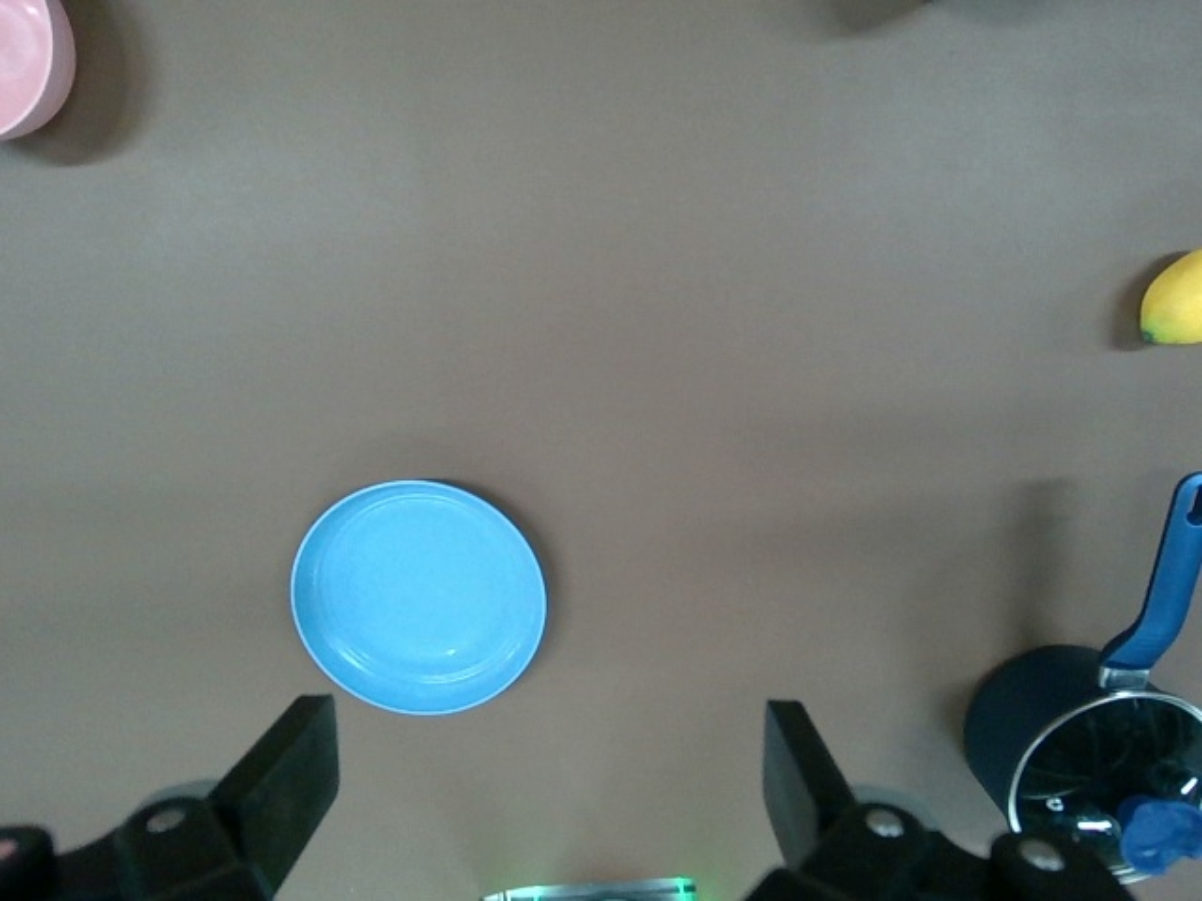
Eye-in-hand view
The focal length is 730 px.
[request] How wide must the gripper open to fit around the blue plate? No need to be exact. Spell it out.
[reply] twenty centimetres
